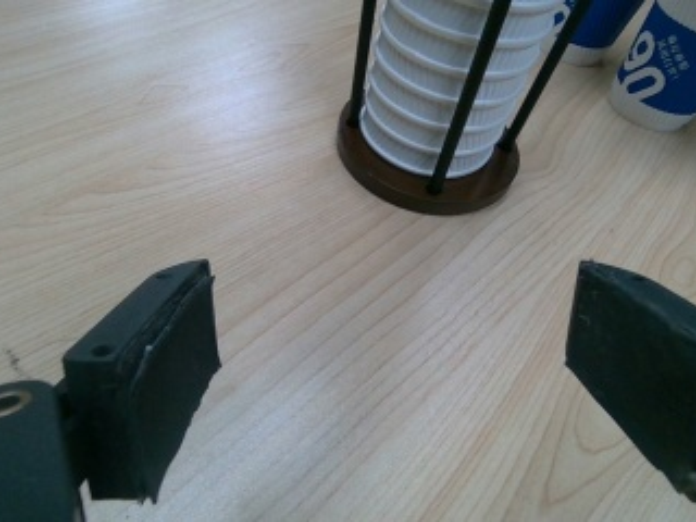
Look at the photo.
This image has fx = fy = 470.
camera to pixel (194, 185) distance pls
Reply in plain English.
240 mm or so.
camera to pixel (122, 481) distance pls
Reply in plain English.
67 mm or so.
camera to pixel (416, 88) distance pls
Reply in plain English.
217 mm or so.
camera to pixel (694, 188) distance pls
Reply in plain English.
303 mm or so.
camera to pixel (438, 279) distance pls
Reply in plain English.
227 mm or so.
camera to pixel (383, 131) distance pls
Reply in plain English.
245 mm or so.
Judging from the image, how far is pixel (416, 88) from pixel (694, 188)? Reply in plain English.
roughly 212 mm
